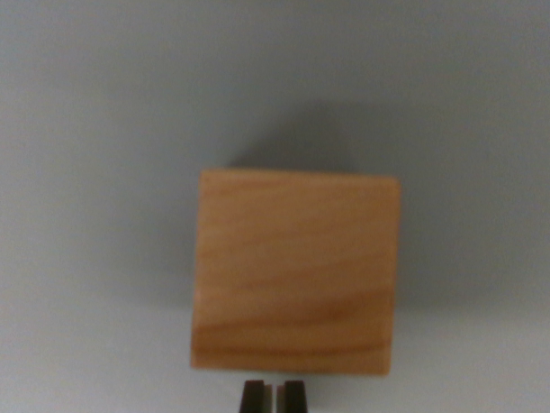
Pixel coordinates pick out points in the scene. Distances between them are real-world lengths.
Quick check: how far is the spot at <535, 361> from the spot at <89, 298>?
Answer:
13.2 cm
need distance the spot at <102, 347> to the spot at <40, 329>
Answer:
1.8 cm
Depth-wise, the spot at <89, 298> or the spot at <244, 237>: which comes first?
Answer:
The spot at <244, 237>
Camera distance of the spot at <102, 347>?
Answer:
16.1 cm
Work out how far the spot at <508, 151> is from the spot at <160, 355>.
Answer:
11.7 cm
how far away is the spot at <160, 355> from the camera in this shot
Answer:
16.1 cm
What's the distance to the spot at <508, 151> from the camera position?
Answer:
16.0 cm
